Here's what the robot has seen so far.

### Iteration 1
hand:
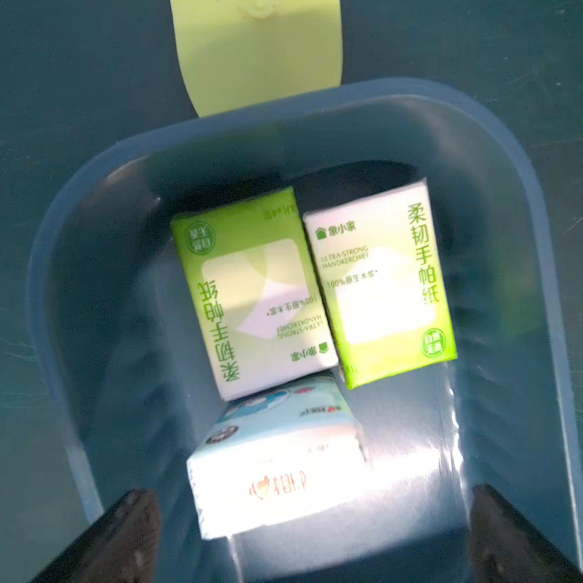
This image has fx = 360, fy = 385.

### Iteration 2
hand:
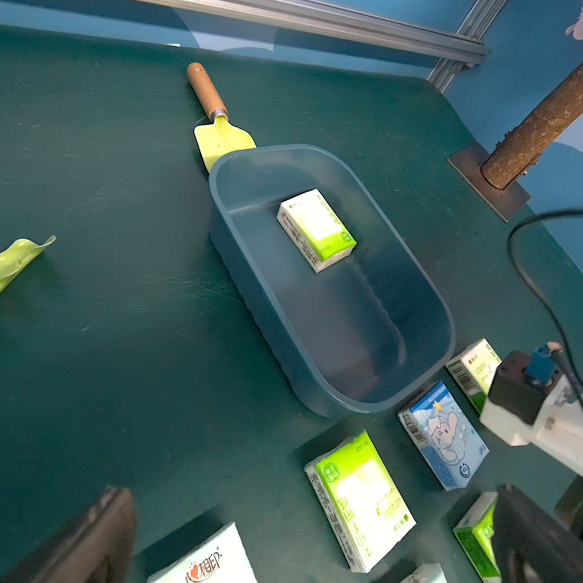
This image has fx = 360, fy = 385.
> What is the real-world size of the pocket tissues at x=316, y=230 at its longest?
7.5 cm.
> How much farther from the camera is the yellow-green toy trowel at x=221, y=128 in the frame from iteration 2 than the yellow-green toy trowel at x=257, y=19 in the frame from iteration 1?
24.1 cm.
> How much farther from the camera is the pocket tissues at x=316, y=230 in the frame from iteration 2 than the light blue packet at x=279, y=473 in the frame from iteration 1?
24.4 cm.
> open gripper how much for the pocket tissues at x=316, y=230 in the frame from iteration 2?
5.1 cm.
